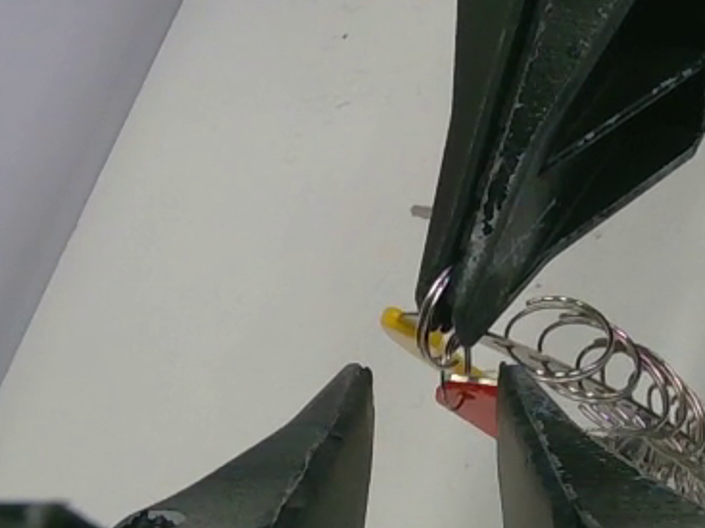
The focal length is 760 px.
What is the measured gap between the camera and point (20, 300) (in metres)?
0.718

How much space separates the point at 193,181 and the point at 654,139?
52.5cm

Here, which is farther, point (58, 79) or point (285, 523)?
point (58, 79)

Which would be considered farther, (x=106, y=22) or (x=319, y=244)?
(x=106, y=22)

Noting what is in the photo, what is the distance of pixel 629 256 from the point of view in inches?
15.29

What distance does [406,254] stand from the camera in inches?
18.87

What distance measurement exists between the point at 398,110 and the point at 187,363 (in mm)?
237

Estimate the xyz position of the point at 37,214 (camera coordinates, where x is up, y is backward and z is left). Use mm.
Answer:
(45, -729, 287)

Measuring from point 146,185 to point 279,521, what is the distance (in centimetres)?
64.7

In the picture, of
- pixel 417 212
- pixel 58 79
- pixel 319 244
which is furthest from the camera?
pixel 58 79

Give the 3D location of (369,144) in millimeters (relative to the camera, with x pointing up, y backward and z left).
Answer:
(85, -547, -14)

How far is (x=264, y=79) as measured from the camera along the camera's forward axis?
2.163 feet

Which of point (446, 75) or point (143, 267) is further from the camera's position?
point (143, 267)

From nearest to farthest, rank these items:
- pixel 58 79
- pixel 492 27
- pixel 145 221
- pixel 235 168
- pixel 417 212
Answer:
pixel 492 27
pixel 417 212
pixel 235 168
pixel 145 221
pixel 58 79

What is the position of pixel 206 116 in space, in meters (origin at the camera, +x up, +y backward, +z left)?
(0.130, -0.686, 0.126)

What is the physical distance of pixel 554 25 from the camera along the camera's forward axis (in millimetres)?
132

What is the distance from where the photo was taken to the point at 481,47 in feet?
0.459

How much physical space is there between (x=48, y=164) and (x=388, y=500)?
49.7cm

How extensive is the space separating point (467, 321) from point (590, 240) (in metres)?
0.284

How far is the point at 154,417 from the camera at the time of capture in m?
0.550

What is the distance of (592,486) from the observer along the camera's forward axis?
8.3 centimetres

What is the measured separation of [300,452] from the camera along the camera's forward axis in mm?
98

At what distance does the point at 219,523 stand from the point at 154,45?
806 mm
